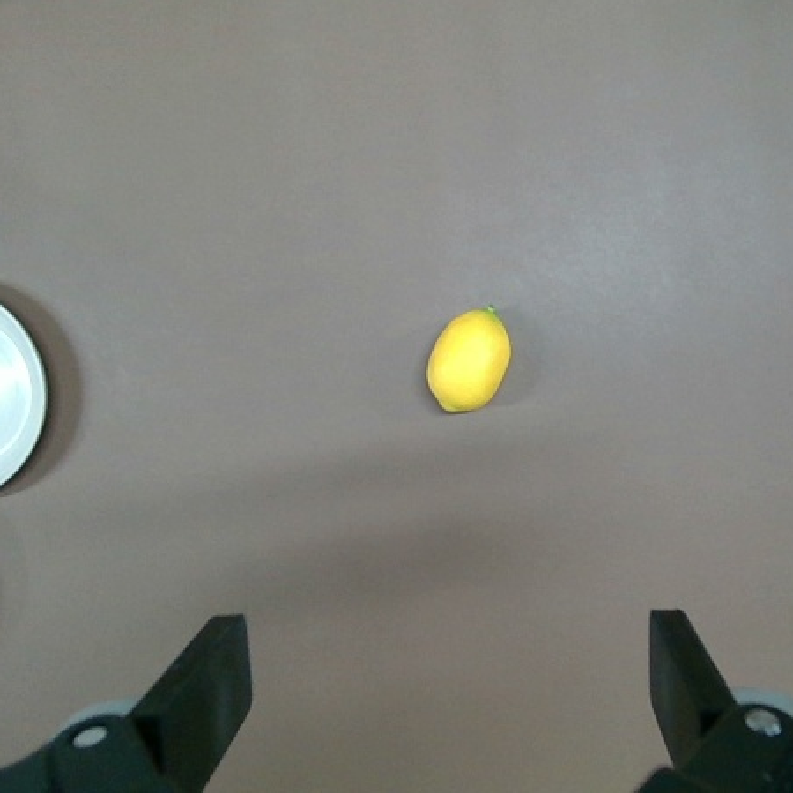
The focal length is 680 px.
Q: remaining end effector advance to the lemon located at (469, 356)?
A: 38.0 cm
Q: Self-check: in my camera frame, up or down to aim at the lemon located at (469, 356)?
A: up
